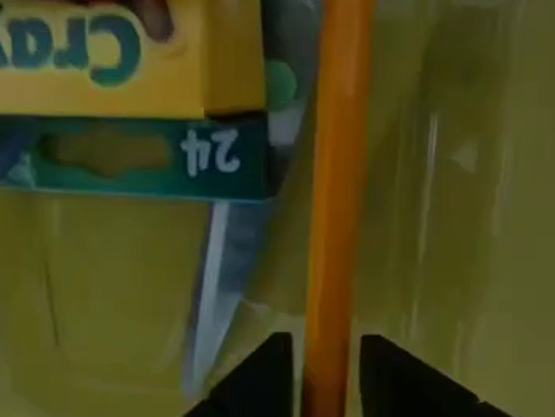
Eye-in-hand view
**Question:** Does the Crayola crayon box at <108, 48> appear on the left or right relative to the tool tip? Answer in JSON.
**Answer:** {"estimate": "left"}

